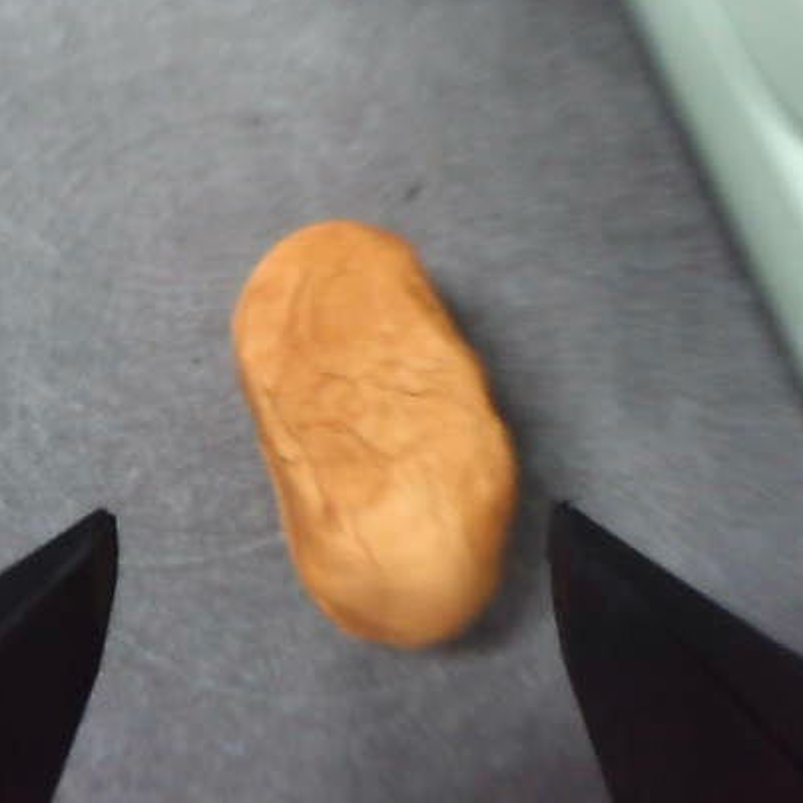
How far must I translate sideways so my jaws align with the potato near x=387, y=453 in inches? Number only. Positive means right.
+0.4
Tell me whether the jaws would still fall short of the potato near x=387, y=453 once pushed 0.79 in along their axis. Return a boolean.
true
